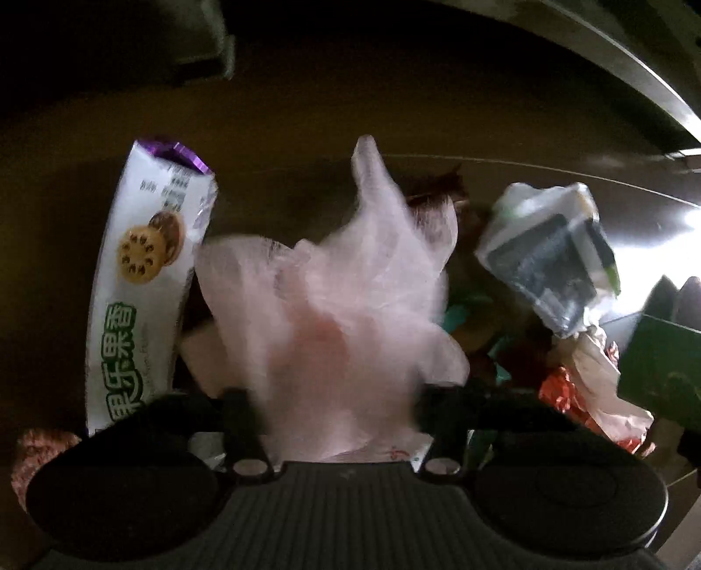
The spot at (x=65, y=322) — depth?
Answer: The spot at (x=65, y=322) sits about 154mm away.
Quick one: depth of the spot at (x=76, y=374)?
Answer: That's 159mm.
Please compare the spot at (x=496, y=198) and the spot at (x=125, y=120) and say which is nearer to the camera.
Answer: That's the spot at (x=125, y=120).
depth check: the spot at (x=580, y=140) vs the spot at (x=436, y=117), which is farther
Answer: The spot at (x=580, y=140), by depth.
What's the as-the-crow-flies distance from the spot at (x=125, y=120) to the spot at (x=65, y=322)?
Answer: Roughly 132mm.
